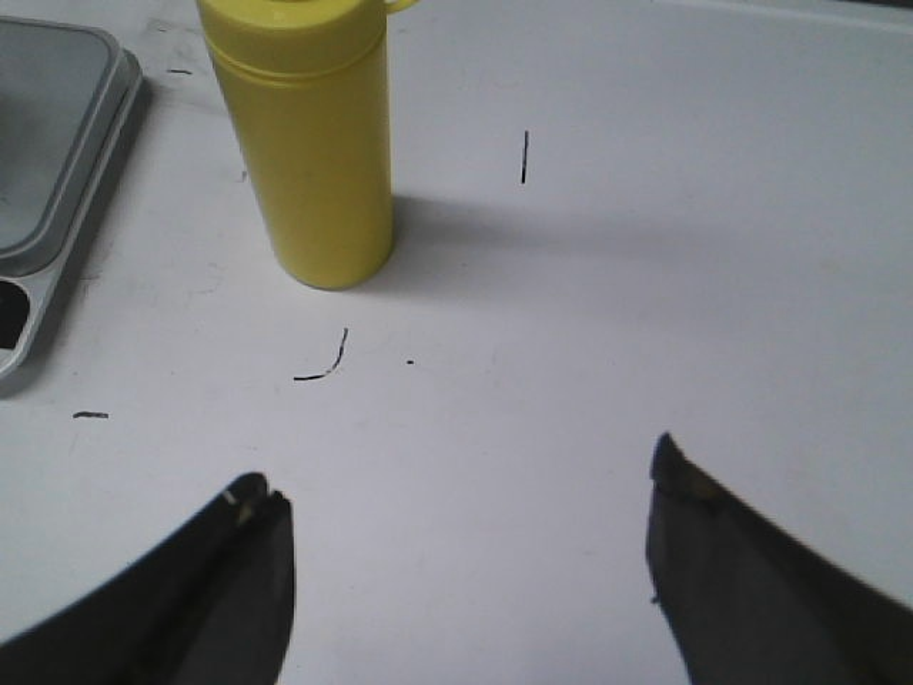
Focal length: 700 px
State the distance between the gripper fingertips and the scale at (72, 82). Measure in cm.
35.1
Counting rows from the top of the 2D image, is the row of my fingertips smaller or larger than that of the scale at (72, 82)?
larger
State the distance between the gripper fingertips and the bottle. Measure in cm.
17.0
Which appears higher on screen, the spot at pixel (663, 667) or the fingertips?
the fingertips
